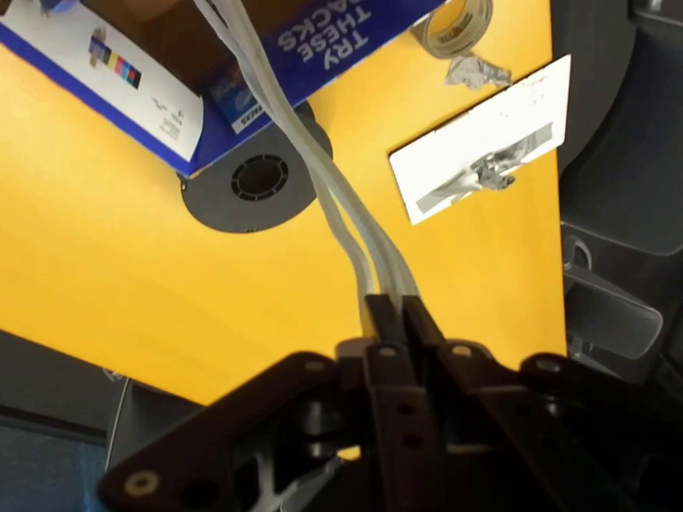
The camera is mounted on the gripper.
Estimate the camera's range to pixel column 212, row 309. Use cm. about 97.7cm
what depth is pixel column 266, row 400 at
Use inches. about 4.1in
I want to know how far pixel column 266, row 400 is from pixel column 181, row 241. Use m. about 0.736m
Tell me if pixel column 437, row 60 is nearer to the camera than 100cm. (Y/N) Y
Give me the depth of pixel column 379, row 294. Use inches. about 6.5in
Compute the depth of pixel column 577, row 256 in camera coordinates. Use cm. about 167.9cm
